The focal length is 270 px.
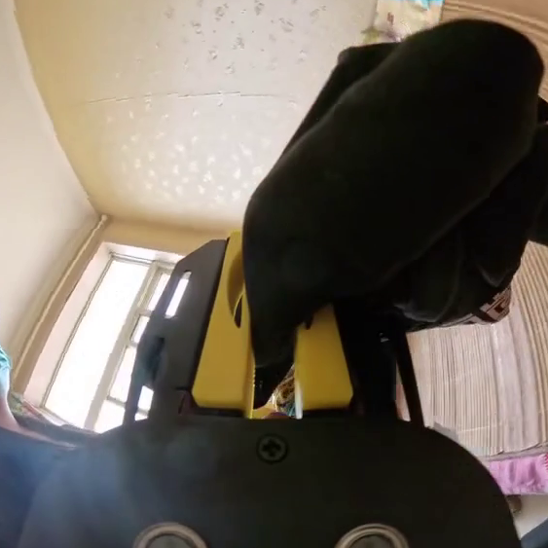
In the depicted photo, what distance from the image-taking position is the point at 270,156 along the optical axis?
1617 millimetres

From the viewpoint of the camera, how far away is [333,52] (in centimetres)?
103.2

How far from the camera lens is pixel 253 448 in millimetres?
49

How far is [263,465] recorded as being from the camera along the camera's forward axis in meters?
0.046

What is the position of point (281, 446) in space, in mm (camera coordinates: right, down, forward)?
(2, 35, 50)

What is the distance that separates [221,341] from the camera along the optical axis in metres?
0.074

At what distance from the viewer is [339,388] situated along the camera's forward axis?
65mm

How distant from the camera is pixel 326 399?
64 millimetres

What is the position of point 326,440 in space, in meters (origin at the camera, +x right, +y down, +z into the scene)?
(0.010, 0.034, 0.049)

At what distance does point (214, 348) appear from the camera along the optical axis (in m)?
0.073

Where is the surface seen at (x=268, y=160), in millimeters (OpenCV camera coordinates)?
(-38, -721, 1642)

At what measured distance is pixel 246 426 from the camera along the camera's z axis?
0.172ft
